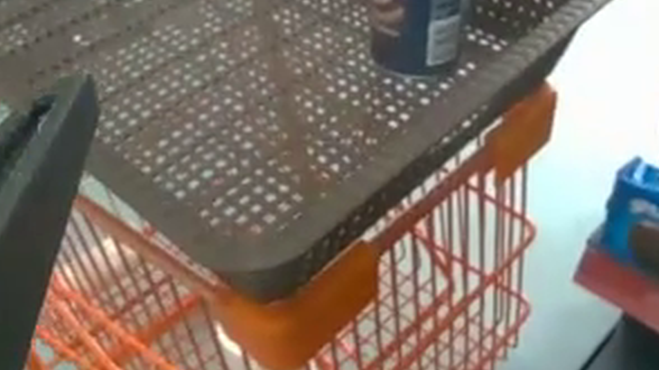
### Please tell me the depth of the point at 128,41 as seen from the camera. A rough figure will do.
0.54 m

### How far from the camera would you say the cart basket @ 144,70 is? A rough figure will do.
0.52 m

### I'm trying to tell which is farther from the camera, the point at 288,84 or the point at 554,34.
the point at 288,84

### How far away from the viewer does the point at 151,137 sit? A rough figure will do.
0.48 m

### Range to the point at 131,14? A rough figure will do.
0.56 m

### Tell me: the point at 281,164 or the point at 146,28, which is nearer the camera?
the point at 281,164

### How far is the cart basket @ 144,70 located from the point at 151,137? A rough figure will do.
0.07 m

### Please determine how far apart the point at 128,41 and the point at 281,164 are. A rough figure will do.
0.17 m

